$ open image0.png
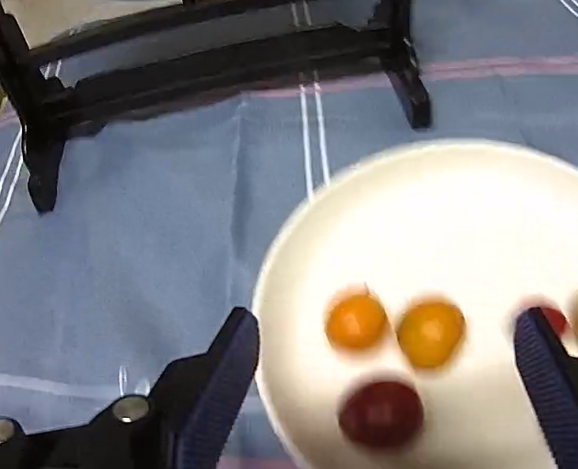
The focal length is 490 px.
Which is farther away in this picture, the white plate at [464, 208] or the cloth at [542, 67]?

cloth

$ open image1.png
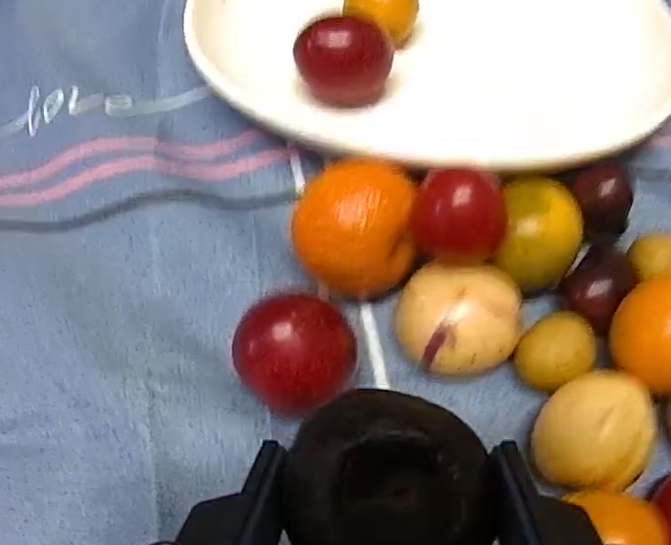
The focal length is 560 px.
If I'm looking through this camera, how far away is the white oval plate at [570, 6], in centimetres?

28.0

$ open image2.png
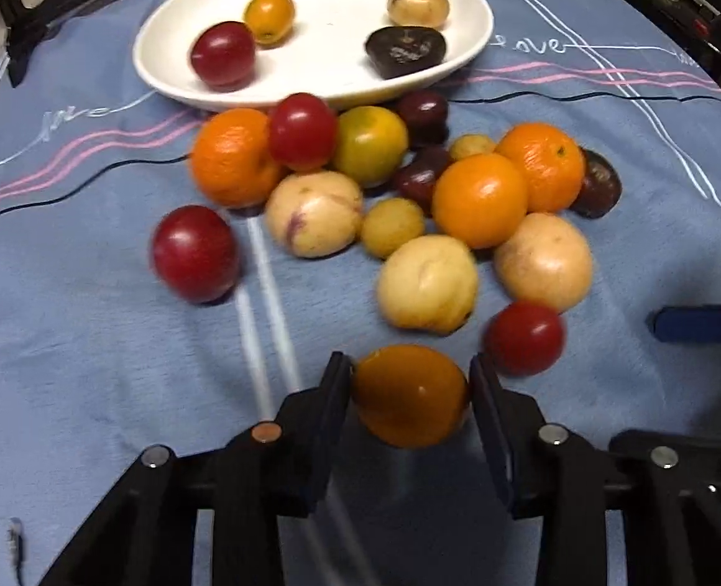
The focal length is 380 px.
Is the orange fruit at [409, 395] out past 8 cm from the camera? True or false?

True.

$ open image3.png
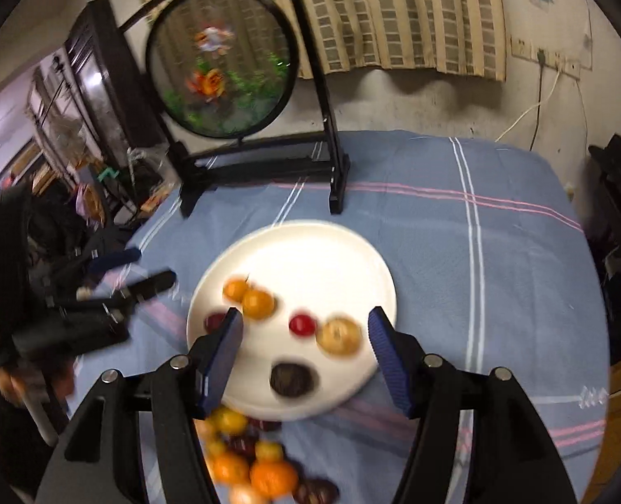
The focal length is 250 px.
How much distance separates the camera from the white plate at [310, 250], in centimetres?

34.5

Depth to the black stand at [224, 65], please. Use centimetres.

30.1

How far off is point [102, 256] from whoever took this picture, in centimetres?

17.2

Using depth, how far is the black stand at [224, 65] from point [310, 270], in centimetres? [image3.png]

34.6

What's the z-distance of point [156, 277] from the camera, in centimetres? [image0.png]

32.5

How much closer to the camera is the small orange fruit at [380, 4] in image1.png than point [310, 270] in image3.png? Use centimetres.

9.1

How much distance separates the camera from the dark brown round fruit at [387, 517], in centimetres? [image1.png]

9.6

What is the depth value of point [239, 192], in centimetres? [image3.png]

50.5

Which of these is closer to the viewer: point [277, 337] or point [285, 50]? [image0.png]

point [277, 337]

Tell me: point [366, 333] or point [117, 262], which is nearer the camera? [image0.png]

point [366, 333]

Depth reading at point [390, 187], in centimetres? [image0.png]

31.6

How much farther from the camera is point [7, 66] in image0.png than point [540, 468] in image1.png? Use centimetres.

19.4

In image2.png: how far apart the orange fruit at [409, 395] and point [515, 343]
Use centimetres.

4.6

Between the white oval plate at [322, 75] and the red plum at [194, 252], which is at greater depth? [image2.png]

white oval plate

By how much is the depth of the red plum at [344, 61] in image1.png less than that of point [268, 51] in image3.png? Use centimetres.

6.0

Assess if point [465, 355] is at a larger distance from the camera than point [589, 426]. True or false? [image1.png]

True.

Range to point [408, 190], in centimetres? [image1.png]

18.0

